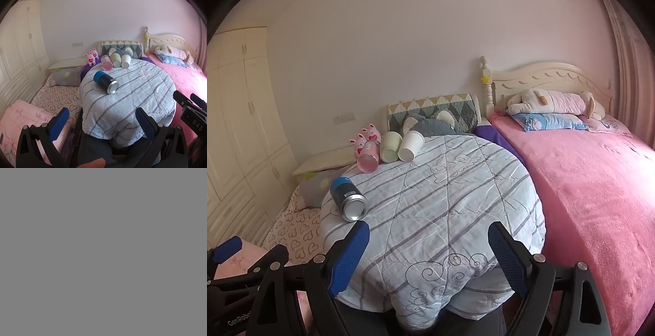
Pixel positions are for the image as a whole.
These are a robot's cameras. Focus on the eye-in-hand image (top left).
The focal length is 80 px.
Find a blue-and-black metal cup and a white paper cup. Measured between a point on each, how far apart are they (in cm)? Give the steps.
Blue-and-black metal cup: pixel (106, 83), depth ≈ 31.7 cm
White paper cup: pixel (126, 61), depth ≈ 48.8 cm
Difference in the image plane ≈ 20.4 cm
Depth difference = 48.8 − 31.7 = 17.1 cm
Total distance = √(difference in the image plane² + depth difference²) = √(20.4² + 17.1²) = 26.6 cm
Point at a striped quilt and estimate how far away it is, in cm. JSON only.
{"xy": [136, 93], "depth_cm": 32.3}
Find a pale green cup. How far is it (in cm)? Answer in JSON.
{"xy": [115, 59], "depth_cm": 49.7}
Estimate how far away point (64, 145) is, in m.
0.426
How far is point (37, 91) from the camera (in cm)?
143.0
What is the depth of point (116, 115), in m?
0.264
